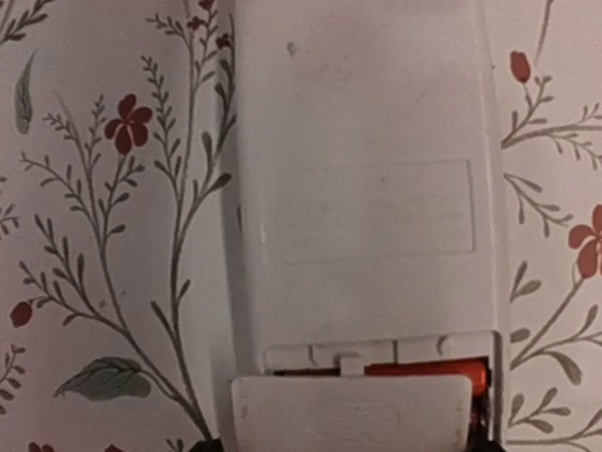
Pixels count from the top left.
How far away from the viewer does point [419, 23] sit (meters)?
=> 0.086 m
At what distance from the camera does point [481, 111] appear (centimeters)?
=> 8.5 cm
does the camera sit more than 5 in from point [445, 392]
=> nope
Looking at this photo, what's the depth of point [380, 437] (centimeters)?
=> 8.6 cm
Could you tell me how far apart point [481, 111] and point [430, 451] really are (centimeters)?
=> 7.0 cm
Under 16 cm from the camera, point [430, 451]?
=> yep
